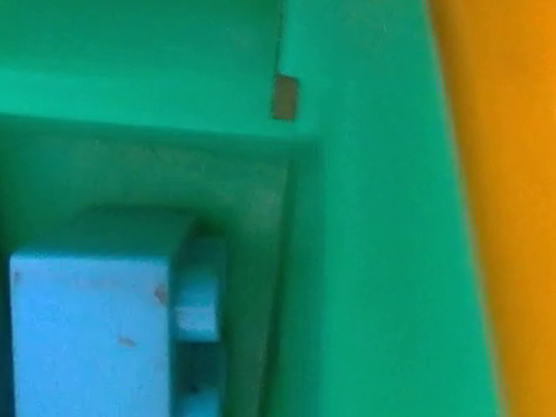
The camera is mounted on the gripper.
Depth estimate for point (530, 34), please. Its depth is about 68 millimeters.
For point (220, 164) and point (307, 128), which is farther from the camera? Point (220, 164) is deeper.
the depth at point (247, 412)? Estimated at 108 millimeters.
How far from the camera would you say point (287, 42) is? Maybe 63 millimeters.
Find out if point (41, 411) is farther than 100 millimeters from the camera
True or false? False.
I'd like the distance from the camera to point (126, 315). 77 millimeters.
